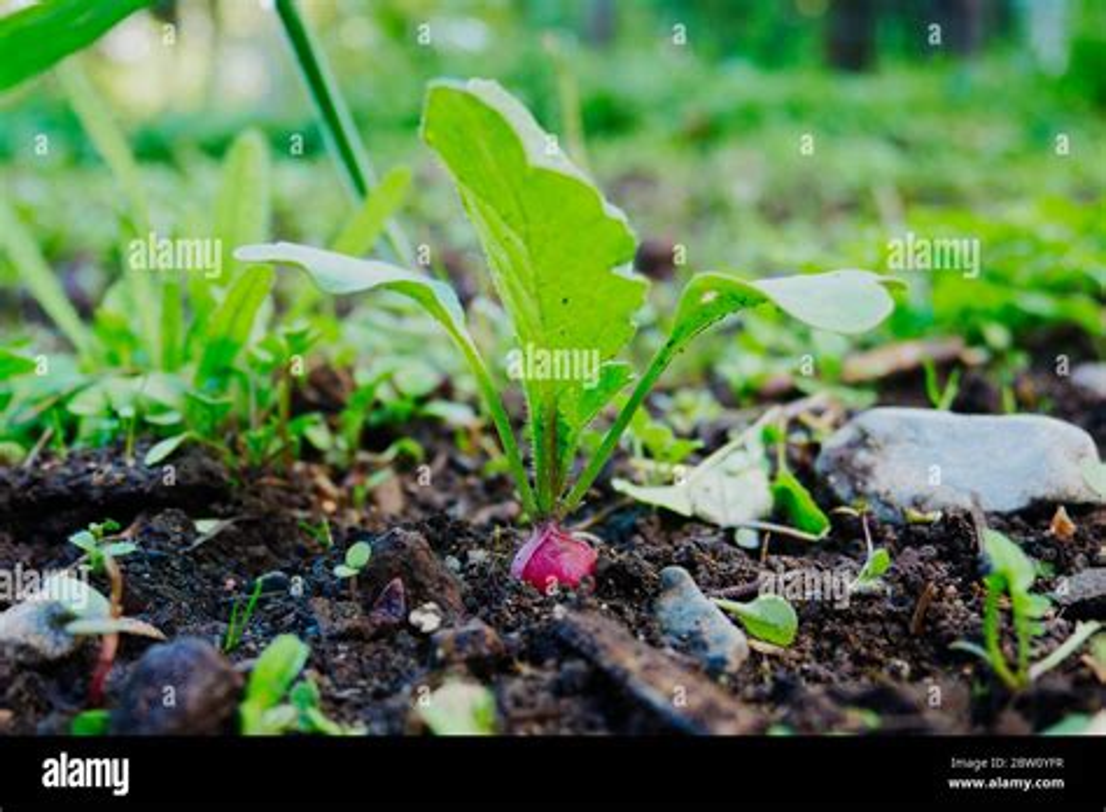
Q1. Measure the seedling leaf at (540, 248) for me, longest side.
A1. about 0.100 metres

Q2. How far is the seedling leaf at (540, 248) from where the picture was taken?
A2. about 0.435 metres

Q3. What is the maximum extent of the small pebble at (698, 624)?
A3. about 0.031 metres

Q4. gripper aperture needed for the small pebble at (698, 624)?
A4. about 0.015 metres

